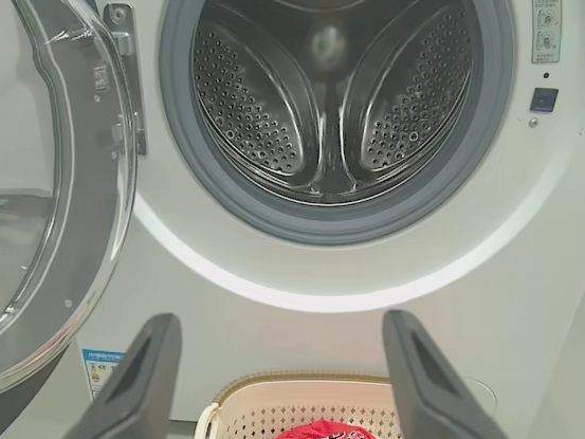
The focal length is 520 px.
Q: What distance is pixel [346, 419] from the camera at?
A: About 60.8 cm
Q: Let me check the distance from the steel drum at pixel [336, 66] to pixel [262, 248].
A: About 21.1 cm
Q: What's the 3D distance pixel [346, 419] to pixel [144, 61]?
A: About 45.5 cm
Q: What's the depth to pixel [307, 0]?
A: About 54.6 cm
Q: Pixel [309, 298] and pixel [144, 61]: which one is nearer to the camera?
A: Pixel [144, 61]
